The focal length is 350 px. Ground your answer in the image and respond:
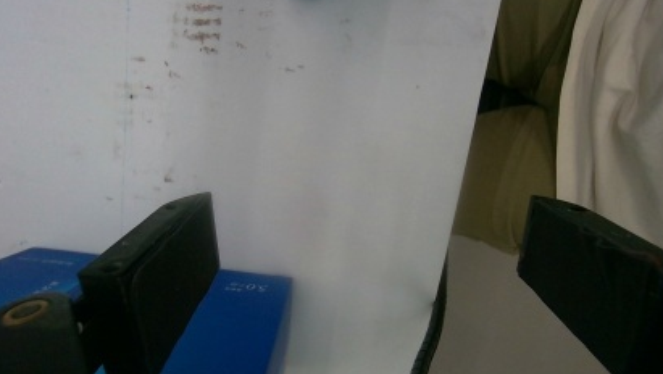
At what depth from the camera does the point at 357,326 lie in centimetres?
33.4

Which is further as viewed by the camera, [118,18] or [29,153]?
[29,153]

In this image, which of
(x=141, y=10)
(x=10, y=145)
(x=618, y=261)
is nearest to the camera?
(x=618, y=261)

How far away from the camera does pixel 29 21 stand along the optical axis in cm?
28.7

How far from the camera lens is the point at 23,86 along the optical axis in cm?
29.6

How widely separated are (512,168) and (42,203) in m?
0.471

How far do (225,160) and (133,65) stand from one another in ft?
0.357

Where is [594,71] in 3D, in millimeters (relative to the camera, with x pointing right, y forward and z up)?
(255, 335, 112)

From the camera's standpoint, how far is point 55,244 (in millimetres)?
322

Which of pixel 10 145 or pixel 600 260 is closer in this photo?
pixel 600 260

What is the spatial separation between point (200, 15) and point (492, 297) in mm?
1048

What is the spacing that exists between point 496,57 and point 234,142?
32.0 centimetres

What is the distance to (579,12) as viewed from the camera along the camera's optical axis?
335 mm

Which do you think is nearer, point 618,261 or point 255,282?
point 618,261

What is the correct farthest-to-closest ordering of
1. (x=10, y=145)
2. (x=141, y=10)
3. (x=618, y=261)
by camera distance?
(x=10, y=145) > (x=141, y=10) > (x=618, y=261)

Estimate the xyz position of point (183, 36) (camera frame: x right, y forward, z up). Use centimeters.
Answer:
(-12.3, 28.8, 12.5)

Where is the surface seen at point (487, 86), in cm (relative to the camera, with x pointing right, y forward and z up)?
(20.7, 46.0, 13.3)

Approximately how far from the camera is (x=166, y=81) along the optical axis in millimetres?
294

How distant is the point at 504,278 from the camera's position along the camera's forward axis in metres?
1.009

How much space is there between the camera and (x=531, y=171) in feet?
1.250

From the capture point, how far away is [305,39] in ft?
0.942

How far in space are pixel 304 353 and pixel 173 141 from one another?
233 mm

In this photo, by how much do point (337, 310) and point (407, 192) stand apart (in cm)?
12.9
